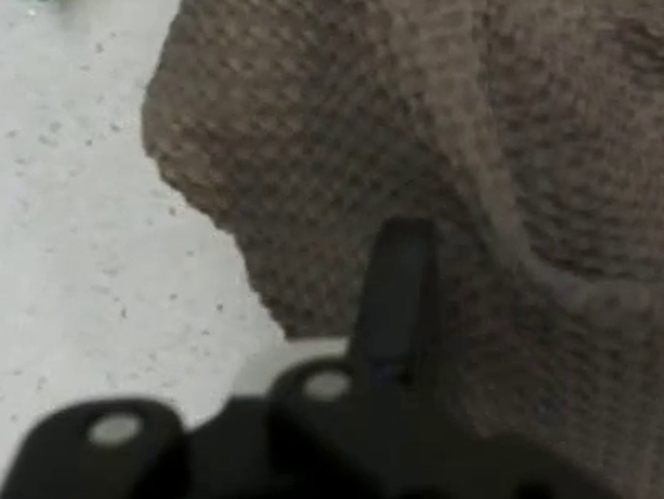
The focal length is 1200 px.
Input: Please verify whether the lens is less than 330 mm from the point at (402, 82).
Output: yep
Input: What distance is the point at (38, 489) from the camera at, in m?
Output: It's 0.105 m away.
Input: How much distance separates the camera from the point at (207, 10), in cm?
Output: 22.6 cm.
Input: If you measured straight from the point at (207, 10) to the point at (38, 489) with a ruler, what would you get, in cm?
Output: My estimate is 13.7 cm.
